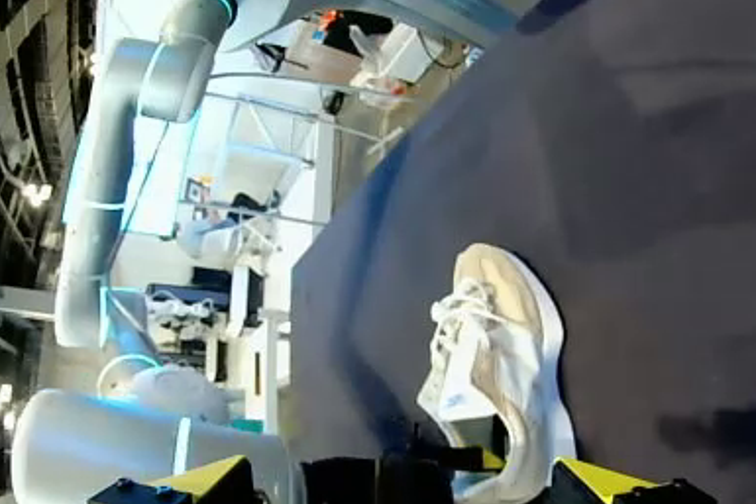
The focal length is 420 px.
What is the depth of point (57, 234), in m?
4.046
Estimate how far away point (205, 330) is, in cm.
463.2
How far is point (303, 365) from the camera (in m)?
1.072
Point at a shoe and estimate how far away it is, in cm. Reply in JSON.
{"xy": [495, 346], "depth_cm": 36.9}
